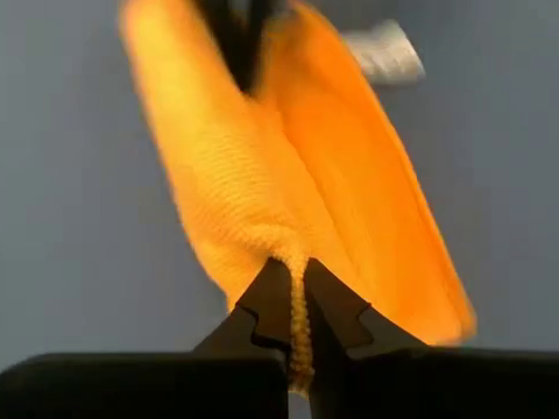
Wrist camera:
Q1. Could you work out the distance between the surface at 92,86 and the surface at 370,339? Answer in a sentence.
A1. The actual distance between the surface at 92,86 and the surface at 370,339 is close to 20.6 cm.

Q2. What's the range from the camera to the surface at 206,183? Answer in a sentence.
A2. The range from the camera to the surface at 206,183 is 12.3 cm.

Q3. Which of these is closer to the viewer: the surface at 213,98 or the surface at 415,114? Answer in a sentence.
A3. In this photo, of the surface at 213,98 and the surface at 415,114, the one closer to the camera is the surface at 213,98.

Q4. Work out whether the surface at 92,86 or the surface at 481,176 is the more distant one. Answer in a sentence.
A4. Of the surface at 92,86 and the surface at 481,176, the camera is farther from the surface at 92,86.

Q5. What distance separates the surface at 370,339 from the camera? Answer in a sentence.
A5. The camera sees the surface at 370,339 at a depth of 6.3 cm.

